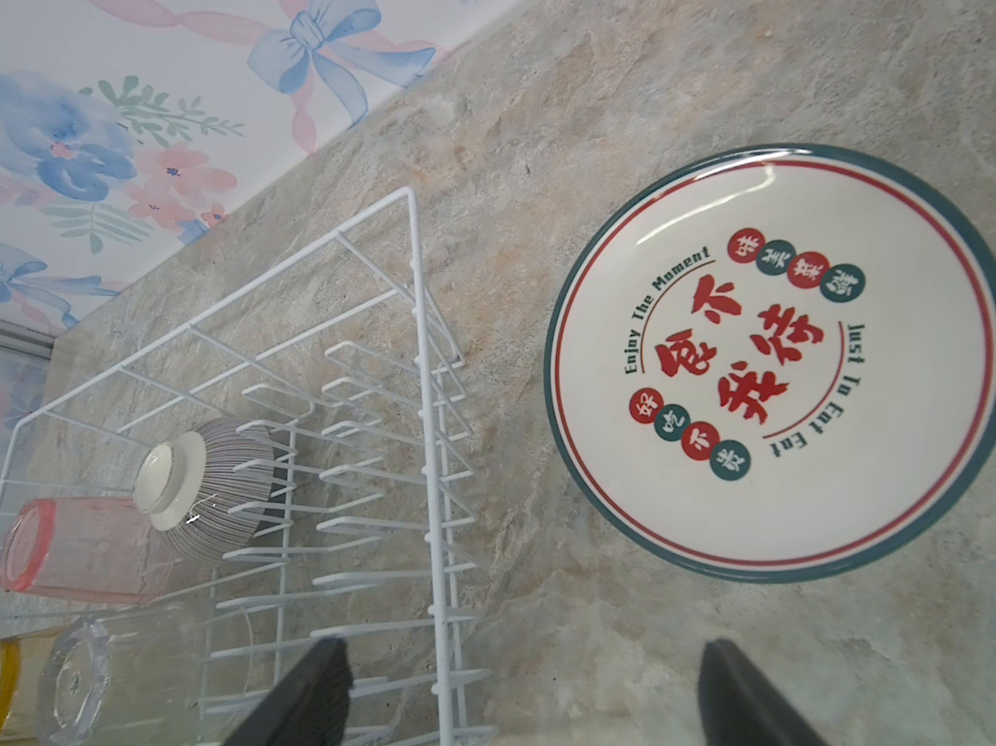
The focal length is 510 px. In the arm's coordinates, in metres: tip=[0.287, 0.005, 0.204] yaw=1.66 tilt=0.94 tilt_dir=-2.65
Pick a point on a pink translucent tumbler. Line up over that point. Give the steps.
Pink translucent tumbler: at (79, 548)
Going straight down, the gripper lands at: (703, 616)
Error right in the image ~ -0.429 m
Error up in the image ~ 0.040 m
Image right, in the arm's axes = (cos(yaw), sin(yaw)) = (cos(1.66), sin(1.66)) = (-0.089, 0.996)
Image up, in the arm's axes = (-sin(yaw), cos(yaw)) = (-0.996, -0.089)
Move = error right * image right + error up * image up = -0.429 * (-0.089, 0.996) + 0.040 * (-0.996, -0.089) = (-0.002, -0.431) m
New position = tip + move = (0.287, 0.005) + (-0.002, -0.431) = (0.285, -0.426) m
Distance to move = sqrt((-0.002)**2 + (-0.431)**2) = 0.431 m
Lined up before moving (within 0.02 m)? 0.431 >= 0.02, so no
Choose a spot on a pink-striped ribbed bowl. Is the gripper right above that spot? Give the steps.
Pink-striped ribbed bowl: at (212, 474)
Going straight down, the gripper lands at: (703, 616)
Error right in the image ~ -0.324 m
Error up in the image ~ 0.087 m
Image right, in the arm's axes = (cos(yaw), sin(yaw)) = (cos(1.66), sin(1.66)) = (-0.089, 0.996)
Image up, in the arm's axes = (-sin(yaw), cos(yaw)) = (-0.996, -0.089)
Move = error right * image right + error up * image up = -0.324 * (-0.089, 0.996) + 0.087 * (-0.996, -0.089) = (-0.058, -0.330) m
New position = tip + move = (0.287, 0.005) + (-0.058, -0.330) = (0.229, -0.325) m
Distance to move = sqrt((-0.058)**2 + (-0.330)**2) = 0.335 m
Lined up (within 0.02 m)? 0.335 >= 0.02, so no
